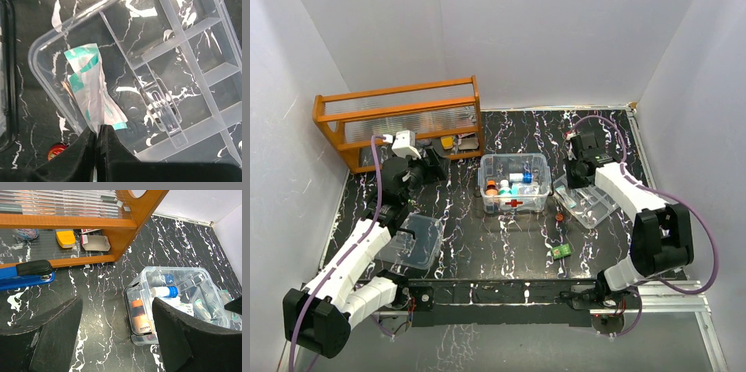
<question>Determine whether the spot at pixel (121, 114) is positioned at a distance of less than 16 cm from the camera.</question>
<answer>no</answer>
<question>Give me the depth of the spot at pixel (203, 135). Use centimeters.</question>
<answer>21.6</answer>
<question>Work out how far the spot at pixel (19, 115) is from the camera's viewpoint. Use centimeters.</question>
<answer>22.4</answer>
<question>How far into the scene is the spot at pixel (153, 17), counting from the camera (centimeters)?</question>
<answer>20.4</answer>
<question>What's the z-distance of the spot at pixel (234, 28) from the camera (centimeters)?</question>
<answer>21.1</answer>
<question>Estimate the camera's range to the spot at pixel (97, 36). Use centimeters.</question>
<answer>20.6</answer>
